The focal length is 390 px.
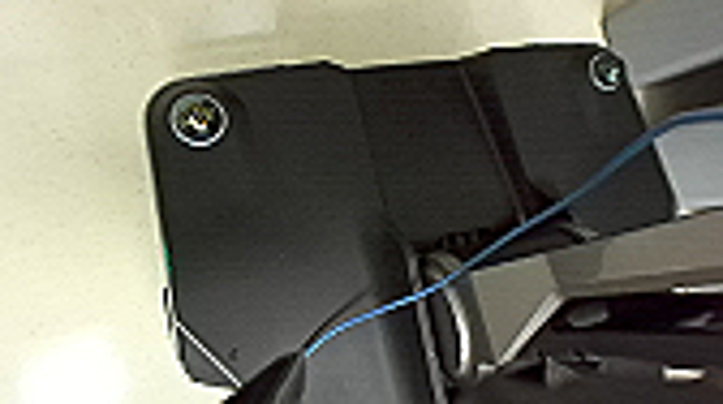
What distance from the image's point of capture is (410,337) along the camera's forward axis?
0.372 metres

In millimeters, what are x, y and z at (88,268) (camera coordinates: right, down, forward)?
(-424, 104, 606)

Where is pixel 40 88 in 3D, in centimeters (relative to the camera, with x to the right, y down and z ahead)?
(-50.7, -18.0, 61.7)

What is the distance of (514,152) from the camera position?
487 mm

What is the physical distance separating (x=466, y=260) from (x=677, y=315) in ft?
0.661

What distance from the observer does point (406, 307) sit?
0.372m

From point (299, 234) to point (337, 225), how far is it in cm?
4.0

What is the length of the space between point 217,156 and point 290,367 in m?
0.325

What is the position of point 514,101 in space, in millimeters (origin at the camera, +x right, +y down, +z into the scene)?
(195, -129, 498)

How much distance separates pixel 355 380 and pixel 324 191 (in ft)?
0.621

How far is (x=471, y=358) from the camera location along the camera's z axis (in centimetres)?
32.3

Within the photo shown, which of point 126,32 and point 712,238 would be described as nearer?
point 712,238

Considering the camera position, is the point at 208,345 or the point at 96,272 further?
the point at 96,272

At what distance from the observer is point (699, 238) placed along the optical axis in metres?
0.200

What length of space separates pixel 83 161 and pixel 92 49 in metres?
0.188

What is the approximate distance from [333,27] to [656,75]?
28.75 inches

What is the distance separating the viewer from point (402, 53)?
79.7 centimetres

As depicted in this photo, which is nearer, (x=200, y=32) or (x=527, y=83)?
(x=527, y=83)

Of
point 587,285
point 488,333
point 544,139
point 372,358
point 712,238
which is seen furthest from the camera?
point 544,139

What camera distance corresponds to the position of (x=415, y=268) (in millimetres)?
370

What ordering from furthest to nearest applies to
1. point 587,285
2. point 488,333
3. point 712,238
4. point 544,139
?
point 544,139 → point 488,333 → point 587,285 → point 712,238

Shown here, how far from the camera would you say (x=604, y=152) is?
52.1cm

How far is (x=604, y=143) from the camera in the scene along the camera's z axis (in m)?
0.524
